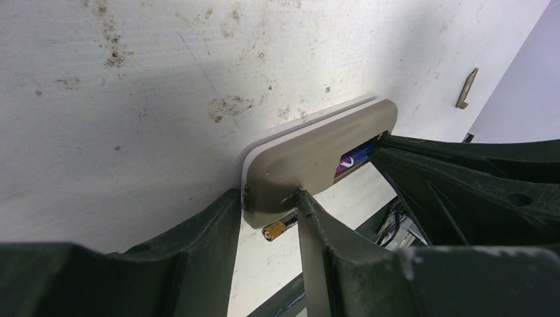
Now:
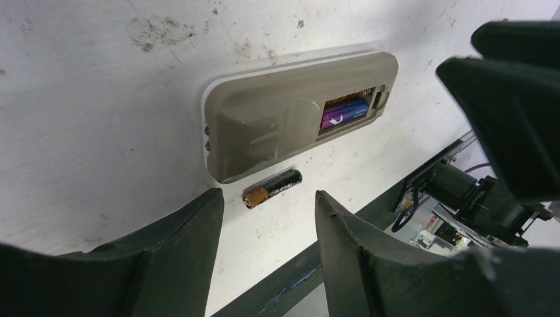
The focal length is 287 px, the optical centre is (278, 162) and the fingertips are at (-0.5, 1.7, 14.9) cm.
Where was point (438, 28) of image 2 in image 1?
[426, 80]
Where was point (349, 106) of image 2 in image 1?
[358, 151]
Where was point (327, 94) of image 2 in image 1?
[344, 148]
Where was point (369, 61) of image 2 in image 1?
[375, 110]
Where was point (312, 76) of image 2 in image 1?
[333, 134]
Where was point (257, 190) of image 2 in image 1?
[276, 224]
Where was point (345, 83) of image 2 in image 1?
[357, 135]
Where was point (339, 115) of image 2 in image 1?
[349, 158]
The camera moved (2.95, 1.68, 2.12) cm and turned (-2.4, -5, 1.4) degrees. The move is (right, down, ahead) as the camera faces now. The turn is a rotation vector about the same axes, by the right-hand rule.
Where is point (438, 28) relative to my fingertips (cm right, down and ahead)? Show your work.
In image 1: (426, 80)
Lens distortion: small
Corrected for the turn = (426, 80) rotated by (2.4, 5, -1.4) degrees = (459, 58)
Shift in y = 58 - 28 = 30 px
Pixels from centre = 58 - 162 = -104 px
Depth = (focal length × move down - pixels from centre × move ahead) / shift = (287 × 1.68 - (-104) × 2.12) / 30 = (482.16 - (-220.48)) / 30 = 702.64 / 30 = 23.4 cm
Right of the camera ≈ 13.3 cm
Down from the camera ≈ -11.1 cm
Offset = (right, down, depth) - fingertips = (13.3, -11.1, 23.4) - (-0.5, 1.7, 14.9) = (13.8, -12.8, 8.5) cm
Would closing now pinch that exact spot? no
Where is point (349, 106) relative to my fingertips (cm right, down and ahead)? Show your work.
In image 1: (358, 151)
Lens distortion: small
Corrected for the turn = (358, 151) rotated by (2.4, 5, -1.4) degrees = (386, 136)
Shift in x = 386 - 349 = 37 px
Pixels from centre = 386 - 278 = 108 px
Depth = (focal length × move right - pixels from centre × move ahead) / shift = (287 × 2.95 - 108 × 2.12) / 37 = (846.65 - 228.96) / 37 = 617.69 / 37 = 16.7 cm
Right of the camera = (x - centre x) × depth / focal length = (349 - 278) × 16.7 / 287 = 4.1 cm
Down from the camera = (y - centre y) × depth / focal length = (106 - 162) × 16.7 / 287 = -3.3 cm
Offset = (right, down, depth) - fingertips = (4.1, -3.3, 16.7) - (-0.5, 1.7, 14.9) = (4.6, -5.0, 1.8) cm
Would closing now pinch that exact spot? no
